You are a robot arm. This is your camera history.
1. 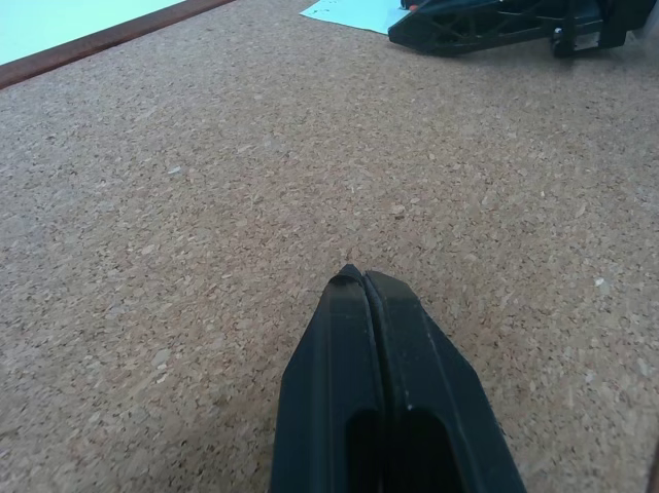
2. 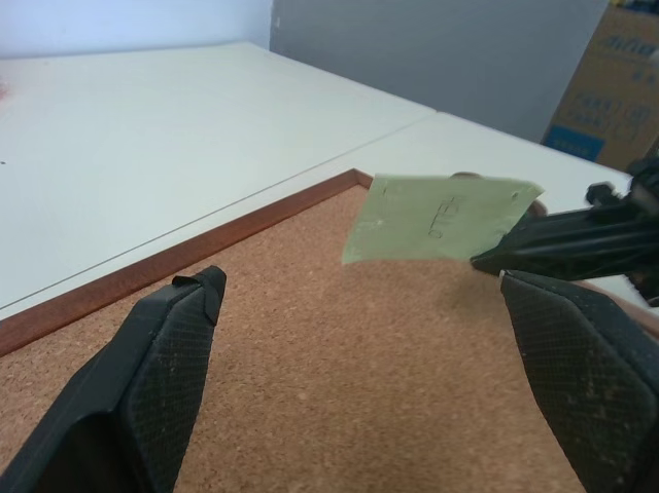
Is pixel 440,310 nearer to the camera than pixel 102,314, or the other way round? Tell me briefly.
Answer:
Should be pixel 102,314.
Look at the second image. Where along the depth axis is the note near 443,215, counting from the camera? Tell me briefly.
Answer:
17.6 cm, roughly.
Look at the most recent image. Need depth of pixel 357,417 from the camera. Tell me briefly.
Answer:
About 15.8 cm from the camera.
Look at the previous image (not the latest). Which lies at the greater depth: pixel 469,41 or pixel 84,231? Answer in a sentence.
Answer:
It's pixel 469,41.
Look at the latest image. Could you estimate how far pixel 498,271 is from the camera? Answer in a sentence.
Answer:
I'd say 18.7 cm.
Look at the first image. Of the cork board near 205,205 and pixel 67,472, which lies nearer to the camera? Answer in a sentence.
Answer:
The nearer one is pixel 67,472.
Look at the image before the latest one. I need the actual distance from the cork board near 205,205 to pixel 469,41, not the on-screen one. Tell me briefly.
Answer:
Around 14.2 cm, point to point.
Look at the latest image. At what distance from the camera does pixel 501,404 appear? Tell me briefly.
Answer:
Estimated at 17.4 cm.
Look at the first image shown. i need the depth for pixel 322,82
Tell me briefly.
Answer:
Roughly 17.5 cm.
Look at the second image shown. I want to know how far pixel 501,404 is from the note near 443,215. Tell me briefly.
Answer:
Close to 8.6 cm.
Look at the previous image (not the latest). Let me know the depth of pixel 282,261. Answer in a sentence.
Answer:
It's 11.1 cm away.
